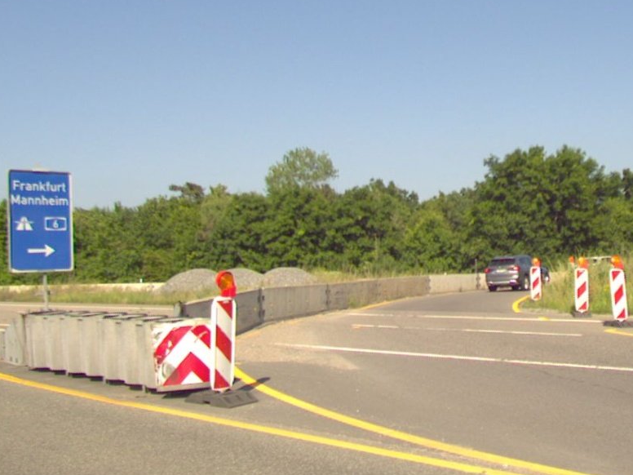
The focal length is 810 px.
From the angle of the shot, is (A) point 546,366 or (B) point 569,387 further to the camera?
(A) point 546,366

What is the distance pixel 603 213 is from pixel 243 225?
30899 mm

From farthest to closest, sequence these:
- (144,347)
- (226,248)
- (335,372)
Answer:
(226,248), (335,372), (144,347)

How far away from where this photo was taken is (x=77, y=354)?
39.3 ft

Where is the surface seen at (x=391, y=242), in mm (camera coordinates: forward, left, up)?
(67631, -6321, -467)

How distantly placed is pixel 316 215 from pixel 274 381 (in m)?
56.1

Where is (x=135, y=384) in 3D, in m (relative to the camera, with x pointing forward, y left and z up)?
(10.57, 2.26, -1.82)

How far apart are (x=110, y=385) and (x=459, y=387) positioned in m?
4.72

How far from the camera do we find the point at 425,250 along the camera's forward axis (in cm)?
6818

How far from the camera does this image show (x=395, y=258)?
6858cm

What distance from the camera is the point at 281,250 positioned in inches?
2608

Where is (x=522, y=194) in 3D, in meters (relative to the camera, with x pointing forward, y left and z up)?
(72.52, -18.75, 3.82)

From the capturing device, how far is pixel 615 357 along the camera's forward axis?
1124 centimetres

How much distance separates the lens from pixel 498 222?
64.6 meters

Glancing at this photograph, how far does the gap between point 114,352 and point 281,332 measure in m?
7.18

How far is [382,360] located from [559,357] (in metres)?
2.61

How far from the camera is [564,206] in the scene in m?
64.0

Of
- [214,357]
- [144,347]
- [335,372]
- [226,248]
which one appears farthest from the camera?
[226,248]

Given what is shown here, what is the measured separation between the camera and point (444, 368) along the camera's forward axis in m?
10.9

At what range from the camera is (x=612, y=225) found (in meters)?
65.1

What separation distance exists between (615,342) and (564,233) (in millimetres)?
53910

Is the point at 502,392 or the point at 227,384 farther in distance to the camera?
the point at 227,384

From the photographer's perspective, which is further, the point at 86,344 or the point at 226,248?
the point at 226,248
